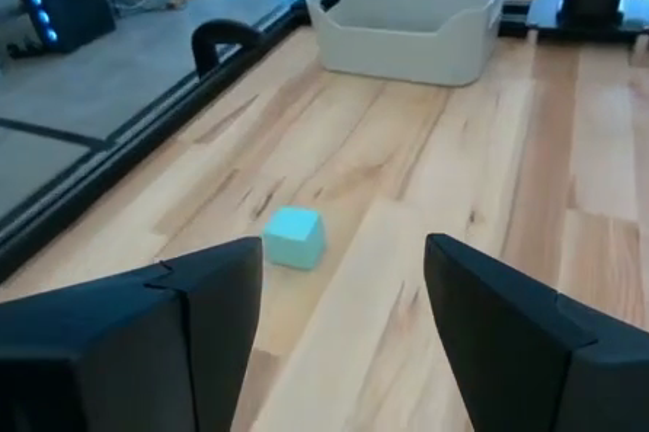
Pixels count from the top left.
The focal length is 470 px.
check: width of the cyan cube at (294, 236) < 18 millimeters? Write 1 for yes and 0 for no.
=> 0
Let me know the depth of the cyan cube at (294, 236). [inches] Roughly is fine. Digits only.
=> 12
